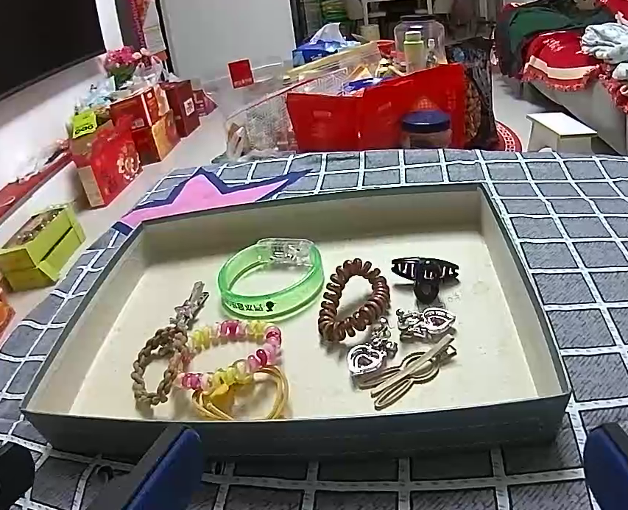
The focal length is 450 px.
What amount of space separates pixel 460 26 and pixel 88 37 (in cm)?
427.0

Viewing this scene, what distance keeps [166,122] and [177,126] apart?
0.182 metres

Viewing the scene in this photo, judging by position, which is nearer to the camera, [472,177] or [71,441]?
[71,441]

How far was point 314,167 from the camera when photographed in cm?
49.6

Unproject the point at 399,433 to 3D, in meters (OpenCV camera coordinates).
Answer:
(0.034, 0.075, 0.177)

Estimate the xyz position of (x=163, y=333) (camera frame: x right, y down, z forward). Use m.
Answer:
(-0.097, 0.047, 0.275)

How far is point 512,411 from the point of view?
0.165 meters

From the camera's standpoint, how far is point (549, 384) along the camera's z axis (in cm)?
18.4

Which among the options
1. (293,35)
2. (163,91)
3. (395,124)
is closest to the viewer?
(395,124)

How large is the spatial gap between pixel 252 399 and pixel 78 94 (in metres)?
2.969

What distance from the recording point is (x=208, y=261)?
363 mm

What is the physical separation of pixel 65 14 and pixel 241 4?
248.1 centimetres

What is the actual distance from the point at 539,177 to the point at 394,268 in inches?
8.81

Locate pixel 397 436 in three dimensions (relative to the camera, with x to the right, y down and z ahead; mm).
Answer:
(34, 77, 179)

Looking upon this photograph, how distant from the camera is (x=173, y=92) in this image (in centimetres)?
272.6

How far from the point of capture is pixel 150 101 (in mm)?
2451

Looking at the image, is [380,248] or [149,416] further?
[380,248]

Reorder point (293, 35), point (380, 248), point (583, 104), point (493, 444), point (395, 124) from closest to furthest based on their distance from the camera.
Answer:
point (493, 444) < point (380, 248) < point (395, 124) < point (583, 104) < point (293, 35)

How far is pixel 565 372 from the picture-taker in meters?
0.168

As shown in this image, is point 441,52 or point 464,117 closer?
point 464,117

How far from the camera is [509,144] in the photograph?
98.4cm

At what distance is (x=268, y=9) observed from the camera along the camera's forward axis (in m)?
4.286

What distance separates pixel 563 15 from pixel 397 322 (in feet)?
9.430
